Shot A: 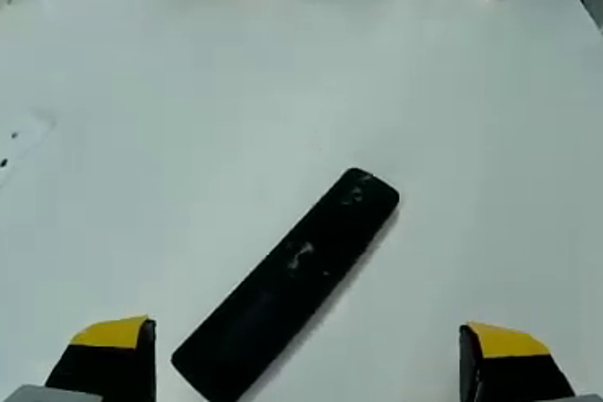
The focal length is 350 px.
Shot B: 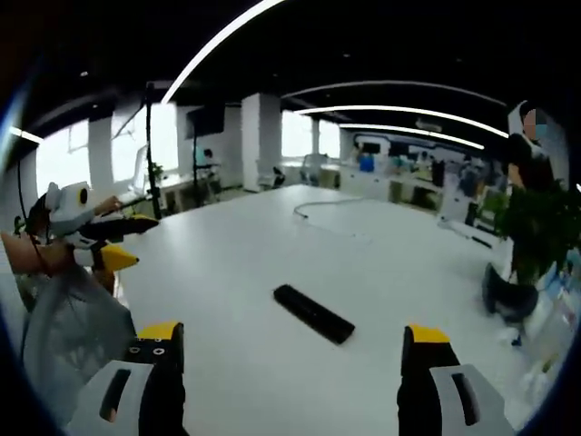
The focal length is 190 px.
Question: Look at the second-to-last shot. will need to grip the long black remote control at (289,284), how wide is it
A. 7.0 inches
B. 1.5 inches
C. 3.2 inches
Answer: B

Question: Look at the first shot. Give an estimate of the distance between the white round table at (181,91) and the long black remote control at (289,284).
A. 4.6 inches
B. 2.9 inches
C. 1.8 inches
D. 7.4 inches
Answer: D

